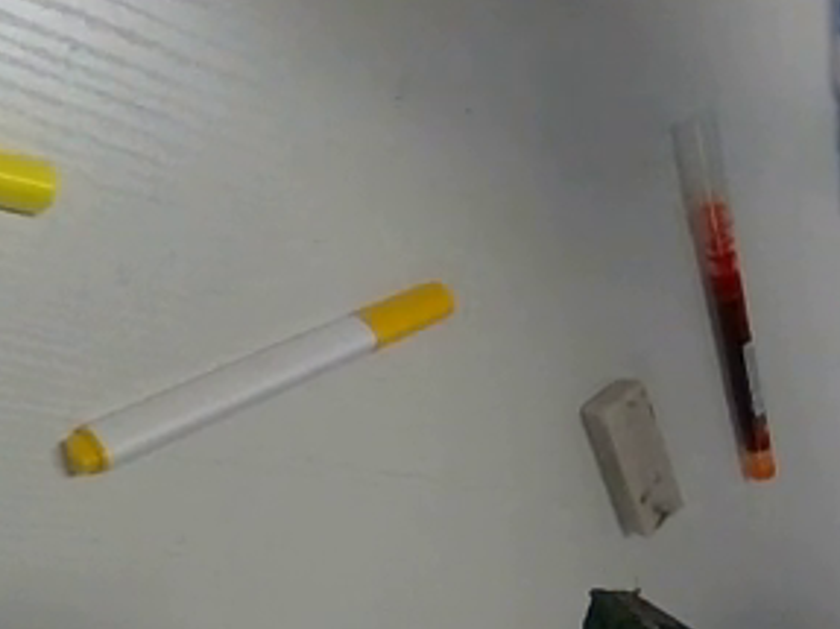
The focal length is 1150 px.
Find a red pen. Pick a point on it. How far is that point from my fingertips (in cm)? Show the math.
Where the fingertips would meet: at (261, 611), depth ≈ 14.9 cm
Red pen: at (698, 136), depth ≈ 38.6 cm
Forward = object depth - fingertip depth = 38.6 - 14.9 = 23.7 cm
Right of the fingertips ≈ 13.9 cm
Down from the fingertips ≈ -13.4 cm
Distance = √(forward² + right² + down²) = √(23.7² + 13.9² + (-13.4)²) = 30.6 cm
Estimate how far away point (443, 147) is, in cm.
33.7
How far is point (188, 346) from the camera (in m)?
0.309
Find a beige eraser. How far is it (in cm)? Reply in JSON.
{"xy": [621, 419], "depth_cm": 38.6}
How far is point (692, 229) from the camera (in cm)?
39.7
